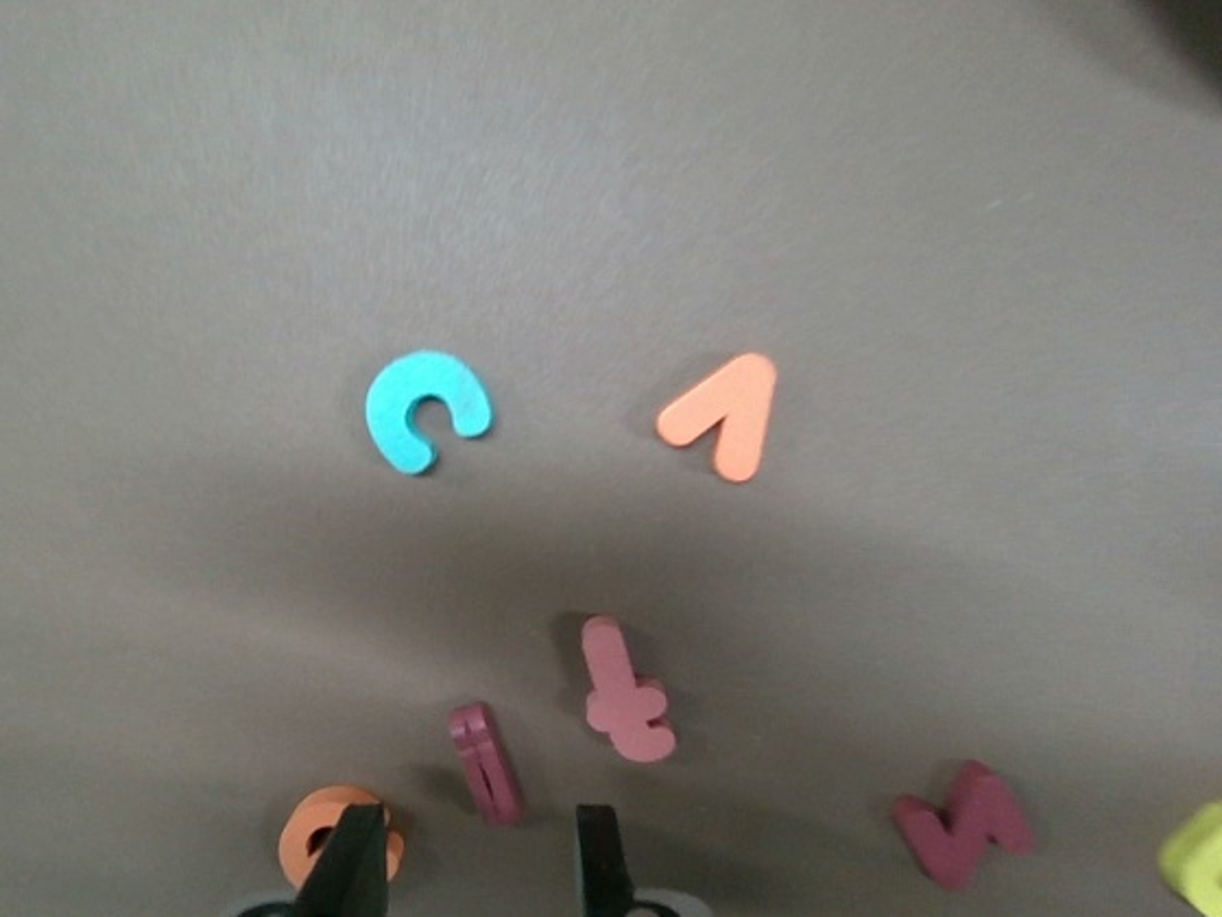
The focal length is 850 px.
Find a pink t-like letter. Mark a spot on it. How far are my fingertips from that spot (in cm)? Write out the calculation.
Where the fingertips would meet: pixel (477, 853), depth ≈ 16.4 cm
Pink t-like letter: pixel (627, 691), depth ≈ 18.2 cm
Forward = object depth - fingertip depth = 18.2 - 16.4 = 1.8 cm
Right of the fingertips ≈ 3.1 cm
Down from the fingertips ≈ -2.8 cm
Total distance = sqrt(forward^2 + right^2 + down^2) = sqrt(1.8^2 + 3.1^2 + (-2.8)^2) = 4.5 cm
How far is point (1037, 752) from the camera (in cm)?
19.4
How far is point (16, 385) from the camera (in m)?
0.175
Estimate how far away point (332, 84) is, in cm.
16.5
